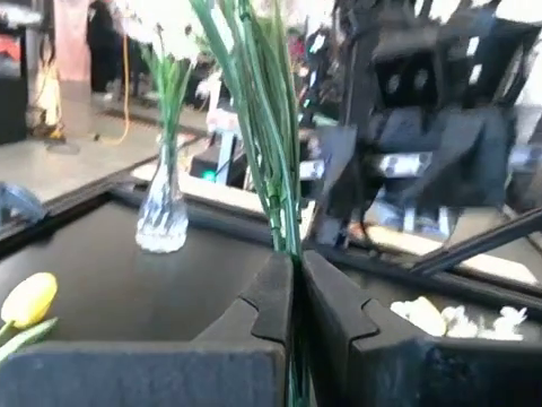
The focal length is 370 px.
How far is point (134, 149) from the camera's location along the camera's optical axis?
371.9 centimetres

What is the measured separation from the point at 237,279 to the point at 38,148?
11.488 feet

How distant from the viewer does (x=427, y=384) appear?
39 mm

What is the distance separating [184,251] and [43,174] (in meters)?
2.795

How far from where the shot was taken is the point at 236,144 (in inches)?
68.55

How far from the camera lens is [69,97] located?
416.5 centimetres

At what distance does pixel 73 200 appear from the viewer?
0.536m

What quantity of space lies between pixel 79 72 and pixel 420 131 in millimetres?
4852

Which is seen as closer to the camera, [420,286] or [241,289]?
[241,289]

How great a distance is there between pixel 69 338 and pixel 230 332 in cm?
33.3

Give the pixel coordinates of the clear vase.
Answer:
(162, 215)

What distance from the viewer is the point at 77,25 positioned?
404.2cm

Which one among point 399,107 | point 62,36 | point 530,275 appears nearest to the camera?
point 399,107

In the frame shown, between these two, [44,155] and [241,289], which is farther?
[44,155]

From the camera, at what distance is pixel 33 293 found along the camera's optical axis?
0.318 m

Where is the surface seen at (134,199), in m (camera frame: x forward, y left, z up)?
(0.605, 0.227, 0.007)

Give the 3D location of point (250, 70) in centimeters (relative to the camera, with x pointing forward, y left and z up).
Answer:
(11.1, 0.6, 4.0)

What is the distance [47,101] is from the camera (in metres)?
3.659
